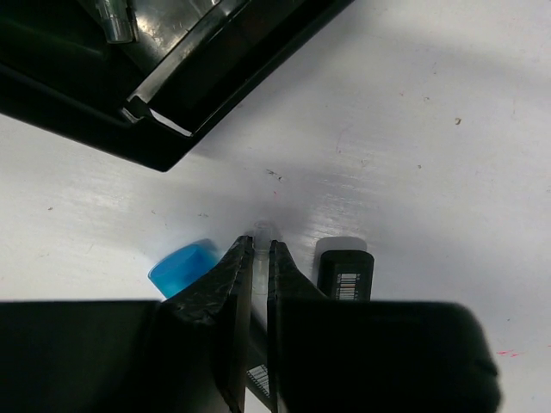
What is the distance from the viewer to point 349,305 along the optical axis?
35 mm

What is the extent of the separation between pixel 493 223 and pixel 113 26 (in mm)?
174

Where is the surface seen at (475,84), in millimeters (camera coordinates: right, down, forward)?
(79, -49, 131)

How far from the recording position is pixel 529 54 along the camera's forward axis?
0.128 meters

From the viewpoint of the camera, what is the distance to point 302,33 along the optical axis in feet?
0.305

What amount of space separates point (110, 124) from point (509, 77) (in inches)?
5.67

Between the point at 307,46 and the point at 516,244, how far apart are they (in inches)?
5.29

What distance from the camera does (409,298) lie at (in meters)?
0.169

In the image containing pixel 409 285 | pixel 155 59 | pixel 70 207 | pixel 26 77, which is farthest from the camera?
pixel 409 285

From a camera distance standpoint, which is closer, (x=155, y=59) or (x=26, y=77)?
(x=26, y=77)

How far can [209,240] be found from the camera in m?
0.150

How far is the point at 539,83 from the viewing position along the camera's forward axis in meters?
0.133

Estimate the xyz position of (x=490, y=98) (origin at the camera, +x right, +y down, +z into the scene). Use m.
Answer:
(0.086, -0.044, 0.134)

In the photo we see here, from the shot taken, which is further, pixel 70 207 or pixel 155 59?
pixel 70 207

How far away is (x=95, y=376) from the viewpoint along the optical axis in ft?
0.099

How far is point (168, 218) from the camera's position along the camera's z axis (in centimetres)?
14.5

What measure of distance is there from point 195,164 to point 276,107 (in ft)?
0.130

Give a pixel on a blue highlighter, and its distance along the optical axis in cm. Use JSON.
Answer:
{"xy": [182, 269], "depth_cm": 13.8}
